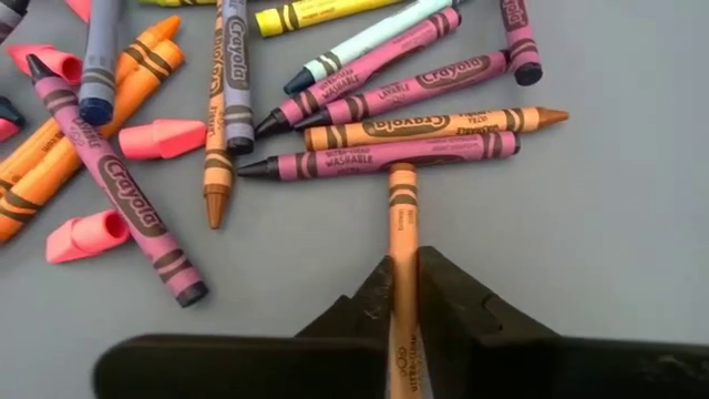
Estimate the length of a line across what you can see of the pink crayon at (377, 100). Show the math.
True size ≈ 7.9 cm
Endpoints: (294, 127), (507, 60)
Size in the image = sqrt((507 - 294)^2 + (127 - 60)^2) = 223 px
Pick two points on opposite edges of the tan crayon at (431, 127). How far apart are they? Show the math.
True size ≈ 8.9 cm
Endpoints: (304, 139), (567, 116)
Size in the image = sqrt((567 - 304)^2 + (139 - 116)^2) = 264 px
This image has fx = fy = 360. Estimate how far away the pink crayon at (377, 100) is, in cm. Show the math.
Depth = focal length * true size / size in the image = 360 * 7.9 / 223 = 12.8 cm
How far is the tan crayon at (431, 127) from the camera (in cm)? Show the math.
Depth = focal length * true size / size in the image = 360 * 8.9 / 264 = 12.1 cm
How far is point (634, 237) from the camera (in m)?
0.114
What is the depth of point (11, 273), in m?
0.106
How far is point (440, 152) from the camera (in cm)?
11.4
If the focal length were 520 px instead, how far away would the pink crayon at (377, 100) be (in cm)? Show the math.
Depth = focal length * true size / size in the image = 520 * 7.9 / 223 = 18.4 cm
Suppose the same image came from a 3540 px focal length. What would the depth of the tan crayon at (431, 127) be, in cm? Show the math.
Depth = focal length * true size / size in the image = 3540 * 8.9 / 264 = 119.3 cm
